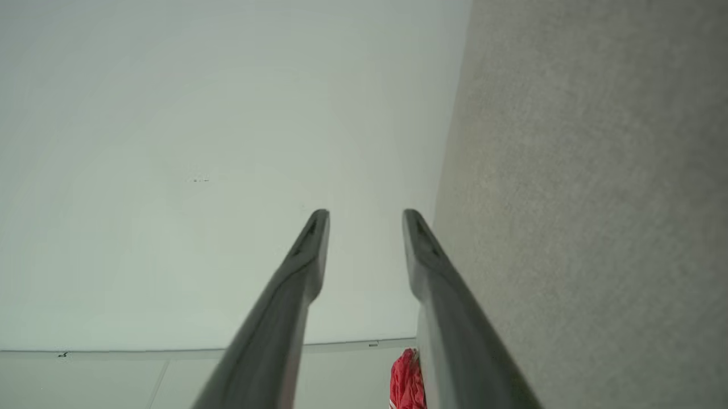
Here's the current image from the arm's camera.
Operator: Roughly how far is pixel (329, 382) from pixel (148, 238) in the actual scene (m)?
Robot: About 0.763 meters
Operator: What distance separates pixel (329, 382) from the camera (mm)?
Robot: About 987 millimeters
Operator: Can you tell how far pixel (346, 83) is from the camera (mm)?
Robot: About 535 millimeters
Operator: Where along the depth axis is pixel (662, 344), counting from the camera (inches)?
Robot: About 4.4 inches
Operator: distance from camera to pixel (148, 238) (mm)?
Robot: About 745 millimeters
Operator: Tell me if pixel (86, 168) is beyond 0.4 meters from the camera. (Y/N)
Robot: Y
